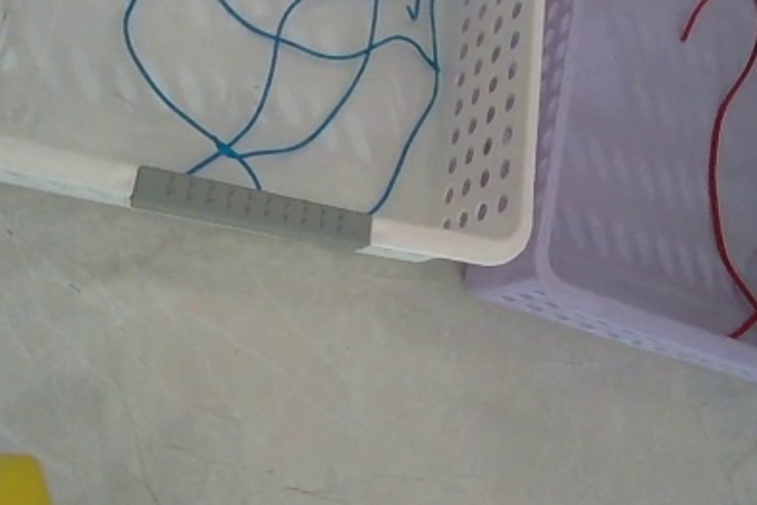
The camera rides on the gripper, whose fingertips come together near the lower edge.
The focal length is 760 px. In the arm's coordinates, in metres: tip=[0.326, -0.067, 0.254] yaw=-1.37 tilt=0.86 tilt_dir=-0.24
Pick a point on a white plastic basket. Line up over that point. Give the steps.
White plastic basket: at (29, 89)
Going straight down, the gripper lands at: (160, 458)
Error right in the image ≈ -0.064 m
Error up in the image ≈ 0.142 m
Image right, in the arm's axes = (cos(yaw), sin(yaw)) = (cos(-1.37), sin(-1.37)) = (0.199, -0.980)
Image up, in the arm's axes = (-sin(yaw), cos(yaw)) = (0.980, 0.199)
Move = error right × image right + error up × image up = -0.064 × (0.199, -0.980) + 0.142 × (0.980, 0.199) = (0.126, 0.091) m
Goal = tip + move = (0.326, -0.067) + (0.126, 0.091) = (0.452, 0.024) m
Distance to move = √(0.126² + 0.091²) = 0.155 m
Lined up before moving (within 0.02 m)? 0.155 ≥ 0.02, so no
